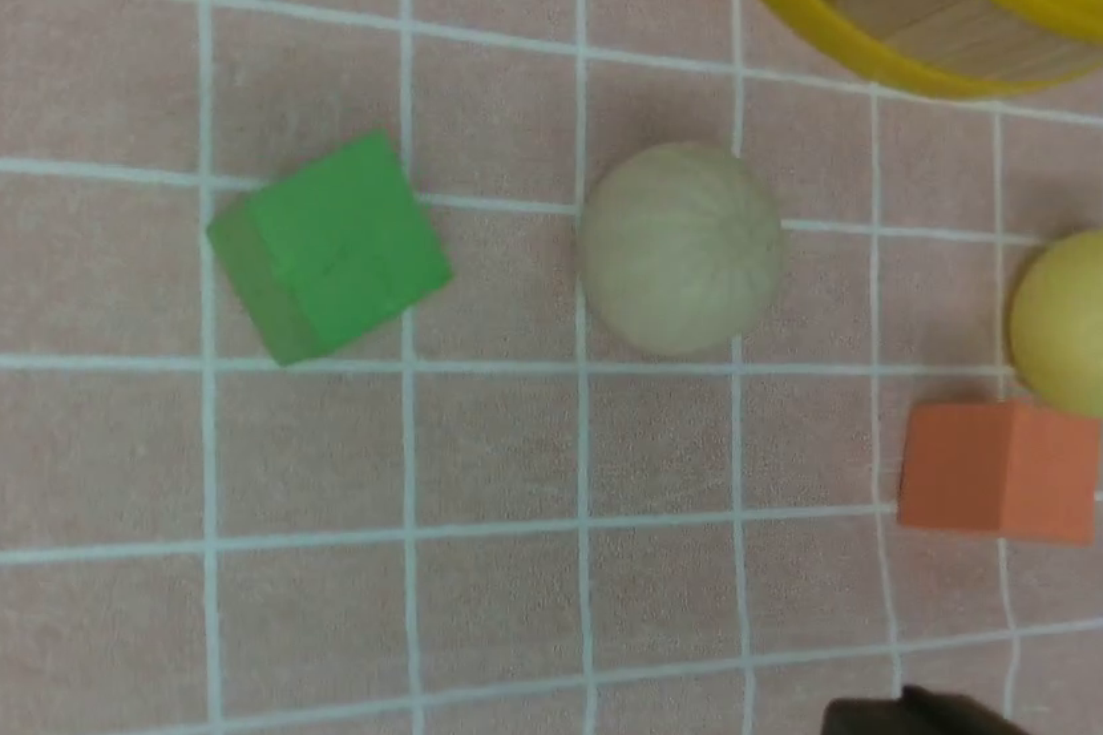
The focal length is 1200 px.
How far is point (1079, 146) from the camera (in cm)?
37.7
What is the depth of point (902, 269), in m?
0.349
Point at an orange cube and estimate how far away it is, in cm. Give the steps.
Pixel: (1001, 459)
Endpoints: (994, 533), (1008, 402)
Size in the image = √((1008 − 994)² + (533 − 402)²) = 132 px
Real size ≈ 3.5 cm
Distance from the camera = focal length × real size ÷ size in the image = 1200 × 3.5 ÷ 132 = 31.8 cm
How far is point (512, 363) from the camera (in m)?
0.301
